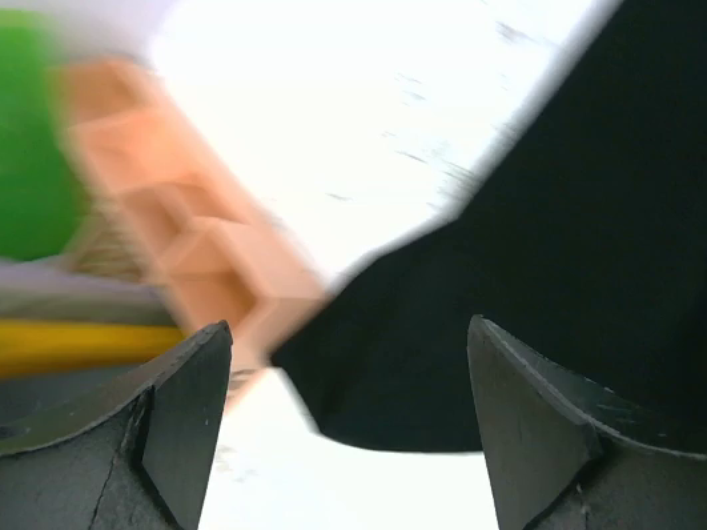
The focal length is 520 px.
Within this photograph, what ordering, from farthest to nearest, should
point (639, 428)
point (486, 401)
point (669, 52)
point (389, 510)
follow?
point (389, 510)
point (669, 52)
point (486, 401)
point (639, 428)

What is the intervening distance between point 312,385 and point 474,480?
0.459ft

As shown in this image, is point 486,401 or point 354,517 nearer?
point 486,401

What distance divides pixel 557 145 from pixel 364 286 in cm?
17.0

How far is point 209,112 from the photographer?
1.599 ft

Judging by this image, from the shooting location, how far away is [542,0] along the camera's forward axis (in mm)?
367

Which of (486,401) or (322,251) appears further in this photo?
(322,251)

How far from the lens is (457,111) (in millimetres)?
387

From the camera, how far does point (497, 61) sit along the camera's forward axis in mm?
377

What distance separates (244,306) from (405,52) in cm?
24.4

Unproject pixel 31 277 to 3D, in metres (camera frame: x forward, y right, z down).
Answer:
(0.302, -0.188, 0.007)

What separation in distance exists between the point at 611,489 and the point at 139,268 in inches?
19.11

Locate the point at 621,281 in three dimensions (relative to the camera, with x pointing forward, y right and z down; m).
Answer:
(0.328, 0.169, 0.010)

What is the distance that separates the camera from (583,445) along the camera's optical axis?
0.07m

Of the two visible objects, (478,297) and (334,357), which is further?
(334,357)

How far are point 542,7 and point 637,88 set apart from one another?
0.09 meters

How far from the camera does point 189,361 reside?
0.366ft

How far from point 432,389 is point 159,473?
0.30 metres

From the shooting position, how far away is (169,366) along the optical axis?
106mm

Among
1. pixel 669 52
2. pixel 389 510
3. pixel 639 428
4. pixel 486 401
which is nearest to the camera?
pixel 639 428

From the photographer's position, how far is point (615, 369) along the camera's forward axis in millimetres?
326

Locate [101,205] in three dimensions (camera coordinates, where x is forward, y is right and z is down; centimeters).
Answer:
(41.1, -19.9, -4.7)

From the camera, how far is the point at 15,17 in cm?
39.0
